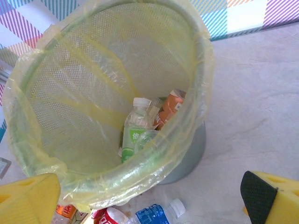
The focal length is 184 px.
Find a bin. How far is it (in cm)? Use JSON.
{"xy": [201, 84], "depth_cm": 15.9}
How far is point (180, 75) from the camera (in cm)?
35.3
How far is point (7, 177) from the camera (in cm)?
59.3
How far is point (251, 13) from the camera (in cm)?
45.6
